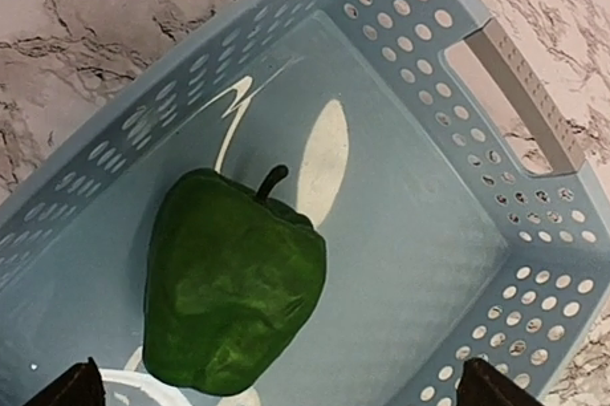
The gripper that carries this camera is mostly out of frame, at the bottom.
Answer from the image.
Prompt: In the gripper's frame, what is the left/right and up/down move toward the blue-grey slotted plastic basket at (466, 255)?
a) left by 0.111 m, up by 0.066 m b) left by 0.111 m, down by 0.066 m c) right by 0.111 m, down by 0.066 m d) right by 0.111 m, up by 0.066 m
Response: c

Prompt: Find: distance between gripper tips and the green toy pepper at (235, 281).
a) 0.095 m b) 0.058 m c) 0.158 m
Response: b

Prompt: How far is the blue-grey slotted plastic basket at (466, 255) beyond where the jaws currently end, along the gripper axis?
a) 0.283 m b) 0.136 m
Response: b

